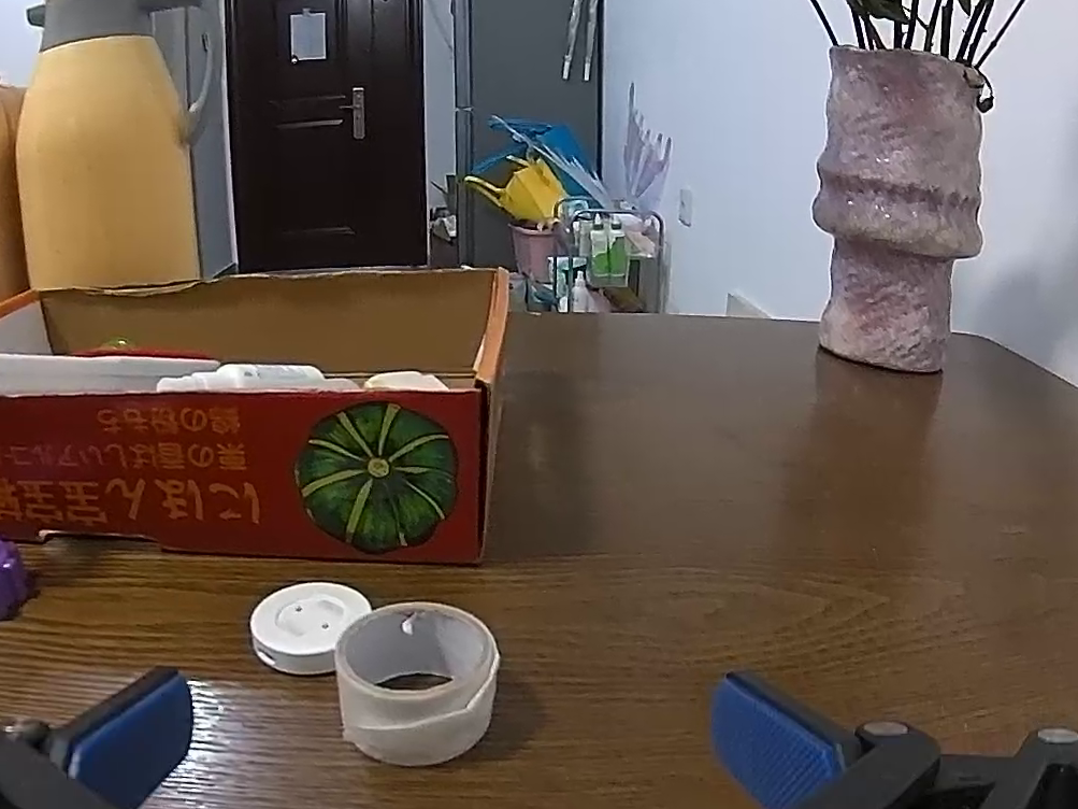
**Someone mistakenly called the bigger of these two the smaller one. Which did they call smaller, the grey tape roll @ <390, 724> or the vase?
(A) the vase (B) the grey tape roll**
(A) the vase

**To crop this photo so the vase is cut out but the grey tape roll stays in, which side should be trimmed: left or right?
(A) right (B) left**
(A) right

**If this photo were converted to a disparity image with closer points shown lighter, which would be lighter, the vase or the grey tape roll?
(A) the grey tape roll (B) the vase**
(A) the grey tape roll

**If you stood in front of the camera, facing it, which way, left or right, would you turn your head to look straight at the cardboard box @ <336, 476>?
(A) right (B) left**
(A) right

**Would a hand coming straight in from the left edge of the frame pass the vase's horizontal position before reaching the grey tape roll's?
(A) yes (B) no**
(B) no

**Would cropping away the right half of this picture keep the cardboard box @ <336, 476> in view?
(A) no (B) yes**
(B) yes

